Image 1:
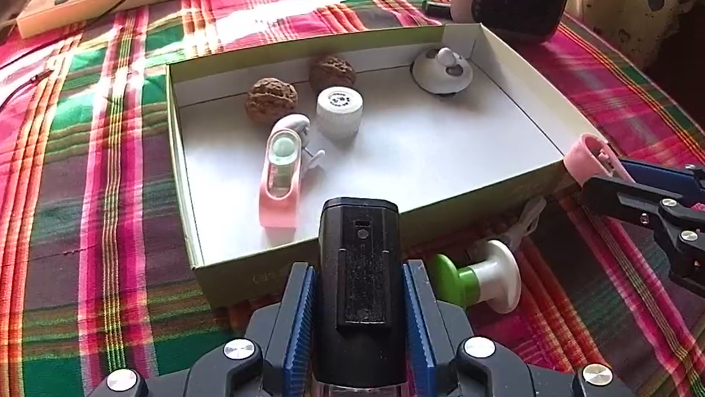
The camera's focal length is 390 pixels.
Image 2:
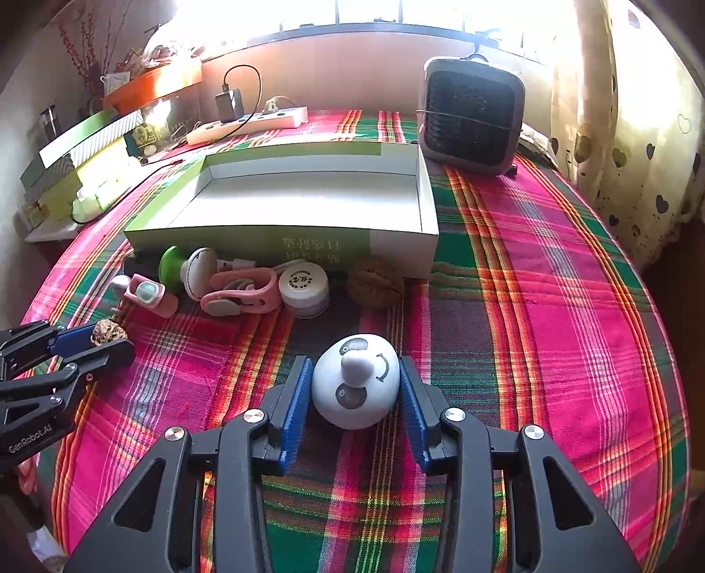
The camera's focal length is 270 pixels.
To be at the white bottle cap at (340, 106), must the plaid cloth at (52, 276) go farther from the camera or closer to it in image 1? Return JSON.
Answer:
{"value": "farther"}
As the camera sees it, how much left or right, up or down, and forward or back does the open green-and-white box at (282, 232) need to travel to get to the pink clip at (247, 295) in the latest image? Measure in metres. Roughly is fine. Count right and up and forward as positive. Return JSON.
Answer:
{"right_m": -0.02, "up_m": -0.04, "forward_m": -0.01}
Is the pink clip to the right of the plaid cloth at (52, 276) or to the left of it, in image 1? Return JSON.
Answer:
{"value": "right"}
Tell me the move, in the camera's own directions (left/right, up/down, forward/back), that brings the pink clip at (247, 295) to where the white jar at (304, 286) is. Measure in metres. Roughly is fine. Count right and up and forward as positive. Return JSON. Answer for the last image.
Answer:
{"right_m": 0.03, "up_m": 0.00, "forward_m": 0.00}
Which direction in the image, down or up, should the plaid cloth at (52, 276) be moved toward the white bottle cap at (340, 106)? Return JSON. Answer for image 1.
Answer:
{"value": "up"}
